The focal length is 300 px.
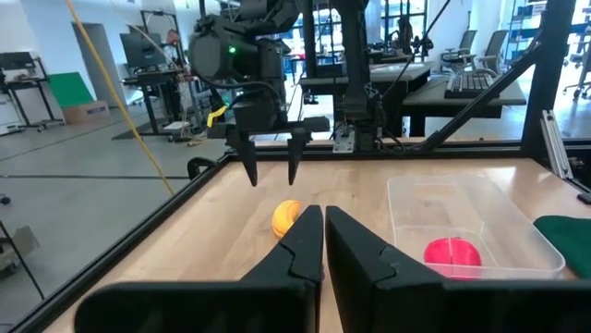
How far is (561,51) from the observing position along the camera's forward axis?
1.861 ft

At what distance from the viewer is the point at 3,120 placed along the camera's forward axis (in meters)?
5.156

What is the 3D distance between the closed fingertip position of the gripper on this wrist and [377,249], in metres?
0.039

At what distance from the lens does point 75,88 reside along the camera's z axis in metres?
5.700

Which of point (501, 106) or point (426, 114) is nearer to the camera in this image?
point (501, 106)

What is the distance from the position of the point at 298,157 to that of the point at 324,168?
0.273 metres

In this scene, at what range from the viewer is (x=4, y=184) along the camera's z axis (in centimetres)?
326.2

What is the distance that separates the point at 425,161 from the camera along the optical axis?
2.283 feet

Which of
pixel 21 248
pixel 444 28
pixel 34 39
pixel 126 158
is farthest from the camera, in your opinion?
pixel 34 39

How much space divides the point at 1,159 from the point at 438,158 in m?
5.721

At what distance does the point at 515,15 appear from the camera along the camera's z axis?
3989mm

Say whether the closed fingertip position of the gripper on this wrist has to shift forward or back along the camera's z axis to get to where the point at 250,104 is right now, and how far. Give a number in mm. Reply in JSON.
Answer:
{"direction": "forward", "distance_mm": 304}

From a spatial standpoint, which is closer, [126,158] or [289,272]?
[289,272]

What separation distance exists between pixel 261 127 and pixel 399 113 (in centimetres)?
76.0

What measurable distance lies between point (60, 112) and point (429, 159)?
707.7 cm

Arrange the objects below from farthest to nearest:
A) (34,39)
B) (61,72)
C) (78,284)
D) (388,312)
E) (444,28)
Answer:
1. (61,72)
2. (34,39)
3. (444,28)
4. (78,284)
5. (388,312)

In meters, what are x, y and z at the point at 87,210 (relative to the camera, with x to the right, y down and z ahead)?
(-1.800, 0.350, 2.528)

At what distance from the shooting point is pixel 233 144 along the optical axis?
0.446 meters

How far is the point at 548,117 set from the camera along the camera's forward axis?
2.015 feet

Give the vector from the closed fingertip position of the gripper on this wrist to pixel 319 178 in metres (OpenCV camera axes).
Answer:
(0.036, 0.002, 0.549)

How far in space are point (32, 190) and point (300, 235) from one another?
4049mm

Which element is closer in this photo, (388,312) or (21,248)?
(388,312)

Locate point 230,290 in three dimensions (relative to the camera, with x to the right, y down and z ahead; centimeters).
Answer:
(-0.8, 1.4, 3.5)

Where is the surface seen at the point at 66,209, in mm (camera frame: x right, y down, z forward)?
(-2023, 350, 2579)

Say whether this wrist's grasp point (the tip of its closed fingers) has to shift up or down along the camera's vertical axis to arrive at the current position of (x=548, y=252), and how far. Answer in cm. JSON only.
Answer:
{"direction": "down", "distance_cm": 6.3}

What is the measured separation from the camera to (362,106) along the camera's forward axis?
26.54 inches

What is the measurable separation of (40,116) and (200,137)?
3719 millimetres
